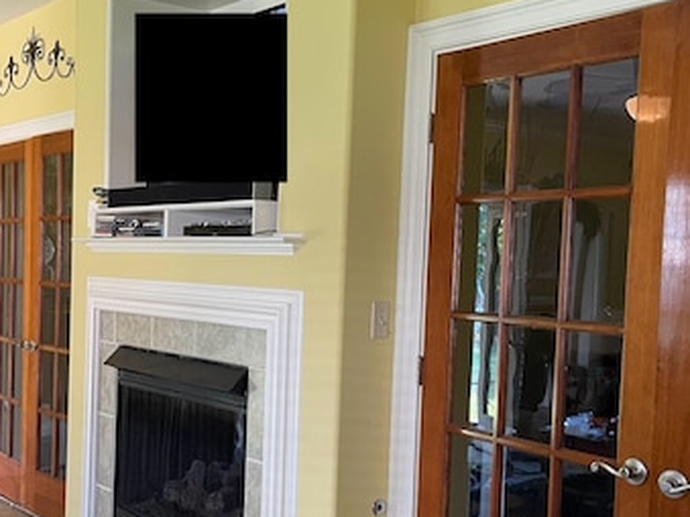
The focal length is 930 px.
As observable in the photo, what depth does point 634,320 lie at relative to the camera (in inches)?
92.8

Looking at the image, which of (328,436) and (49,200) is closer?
(328,436)

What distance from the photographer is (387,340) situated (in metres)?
2.87

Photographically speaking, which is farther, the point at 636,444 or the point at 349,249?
the point at 349,249

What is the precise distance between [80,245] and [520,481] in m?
2.16

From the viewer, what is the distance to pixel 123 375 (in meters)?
3.66

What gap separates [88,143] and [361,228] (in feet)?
5.44

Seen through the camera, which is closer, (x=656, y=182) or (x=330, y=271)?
(x=656, y=182)

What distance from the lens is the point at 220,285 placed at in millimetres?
3174

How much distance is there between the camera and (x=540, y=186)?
260 cm

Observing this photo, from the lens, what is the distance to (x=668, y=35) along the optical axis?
231cm

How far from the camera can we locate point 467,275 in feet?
9.07

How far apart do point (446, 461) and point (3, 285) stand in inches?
132

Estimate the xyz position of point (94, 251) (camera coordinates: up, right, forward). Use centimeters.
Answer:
(3, -106, 386)

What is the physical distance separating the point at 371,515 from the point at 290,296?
720mm

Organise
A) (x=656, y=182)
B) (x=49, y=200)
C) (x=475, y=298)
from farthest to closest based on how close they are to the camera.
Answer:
(x=49, y=200) → (x=475, y=298) → (x=656, y=182)

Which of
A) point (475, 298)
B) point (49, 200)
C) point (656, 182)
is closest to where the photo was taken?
point (656, 182)

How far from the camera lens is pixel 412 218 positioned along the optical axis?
9.42 feet

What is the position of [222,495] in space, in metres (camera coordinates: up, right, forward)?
(-0.84, -0.43, 3.23)

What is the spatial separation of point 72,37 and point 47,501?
7.75 ft

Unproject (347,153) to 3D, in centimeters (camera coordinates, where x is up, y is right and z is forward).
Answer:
(31, 0, 276)

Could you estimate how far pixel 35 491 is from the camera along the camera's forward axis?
186 inches

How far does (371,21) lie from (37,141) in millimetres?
2643
